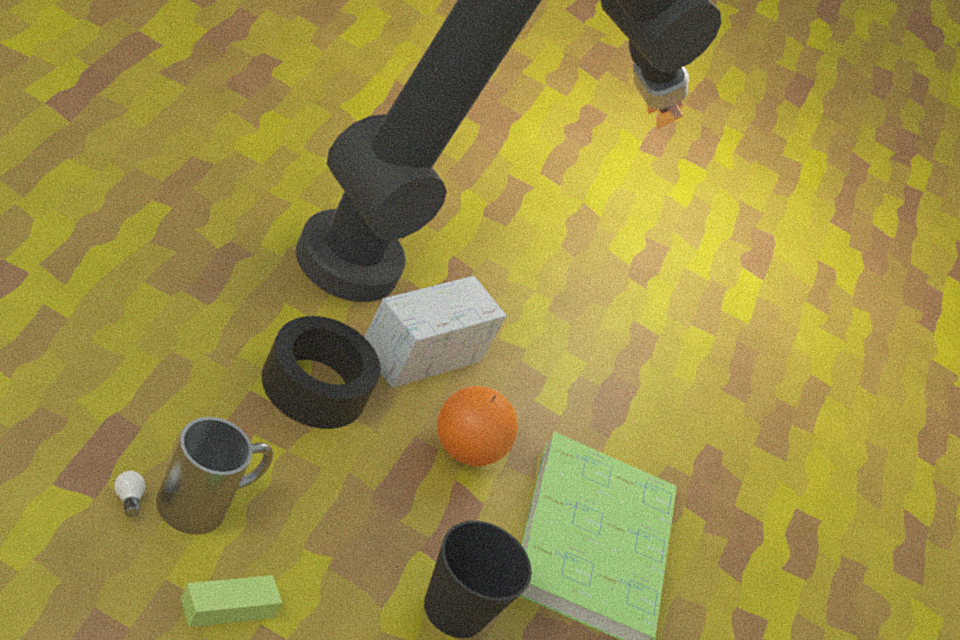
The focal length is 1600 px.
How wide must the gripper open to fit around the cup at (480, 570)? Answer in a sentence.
I'd estimate 0.4 feet.
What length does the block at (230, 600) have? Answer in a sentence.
I'd put the block at (230, 600) at 0.3 feet.
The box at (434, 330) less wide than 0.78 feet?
Yep
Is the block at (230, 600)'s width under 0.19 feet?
Yep
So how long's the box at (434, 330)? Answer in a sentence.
It's 0.5 feet long.
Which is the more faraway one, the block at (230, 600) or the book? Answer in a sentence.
The more distant is the book.
